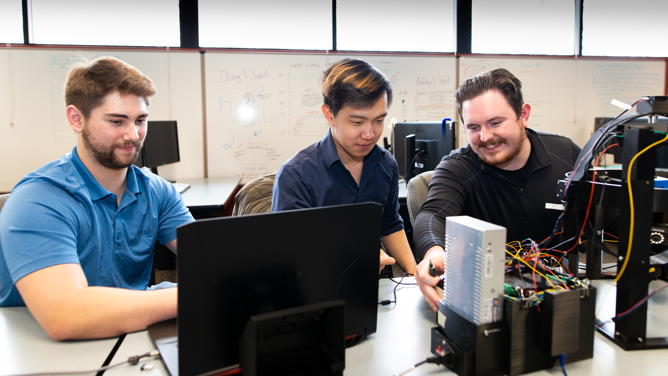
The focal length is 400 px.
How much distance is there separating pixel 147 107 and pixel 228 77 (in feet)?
8.83

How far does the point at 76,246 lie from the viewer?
3.44 ft

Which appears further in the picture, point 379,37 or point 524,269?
point 379,37

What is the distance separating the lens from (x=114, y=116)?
1171mm

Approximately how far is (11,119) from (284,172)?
3.51 metres

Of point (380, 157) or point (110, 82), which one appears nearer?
point (110, 82)

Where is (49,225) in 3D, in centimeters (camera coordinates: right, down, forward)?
(-68, 9, 95)

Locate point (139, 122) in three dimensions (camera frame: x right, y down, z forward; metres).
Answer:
(-0.61, -0.20, 1.24)

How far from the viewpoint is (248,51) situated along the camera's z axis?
3.86m

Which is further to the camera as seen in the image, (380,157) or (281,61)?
(281,61)

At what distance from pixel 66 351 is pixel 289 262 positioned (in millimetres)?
543

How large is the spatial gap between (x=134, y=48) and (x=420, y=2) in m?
2.88

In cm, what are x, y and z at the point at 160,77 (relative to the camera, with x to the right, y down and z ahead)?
(-163, -104, 374)

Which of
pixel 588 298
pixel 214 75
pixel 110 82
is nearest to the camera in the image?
pixel 588 298

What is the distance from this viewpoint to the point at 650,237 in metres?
0.81

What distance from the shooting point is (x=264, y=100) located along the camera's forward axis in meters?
3.92

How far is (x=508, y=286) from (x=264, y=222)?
18.8 inches

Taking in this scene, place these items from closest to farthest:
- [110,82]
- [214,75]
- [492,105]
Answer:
[110,82] → [492,105] → [214,75]

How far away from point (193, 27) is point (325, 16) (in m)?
1.29

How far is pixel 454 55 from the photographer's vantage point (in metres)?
4.17

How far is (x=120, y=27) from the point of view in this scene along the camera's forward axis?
3.74m

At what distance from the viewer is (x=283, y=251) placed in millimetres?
707

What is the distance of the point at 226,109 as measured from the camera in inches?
152
